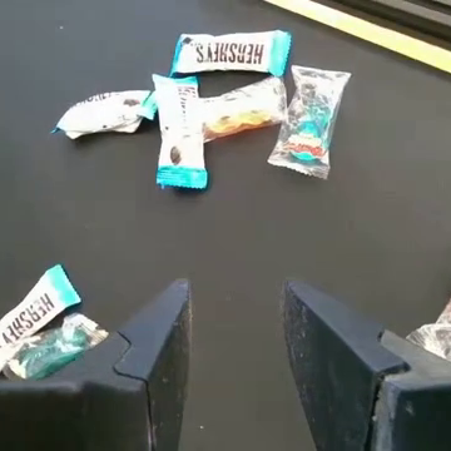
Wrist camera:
Looking at the image, is the blue-edged packet at (x=254, y=51) situated on the gripper's left or right? Answer in a sentence.
Answer: To center on the blue-edged packet at (x=254, y=51), the arm must translate right.
Looking at the wrist camera feed, what's the up/down separation between the blue-edged packet at (x=254, y=51) and the gripper's pointing line (cm)? Answer in a sentence.
Answer: Measured in the wrist cam image, the blue-edged packet at (x=254, y=51)'s vertical distance from the end effector's aim line is 7.0 centimetres up.
Would the hand remain short of the blue-edged packet at (x=254, y=51) following a 40 centimetres forward move along its axis?
Answer: No.
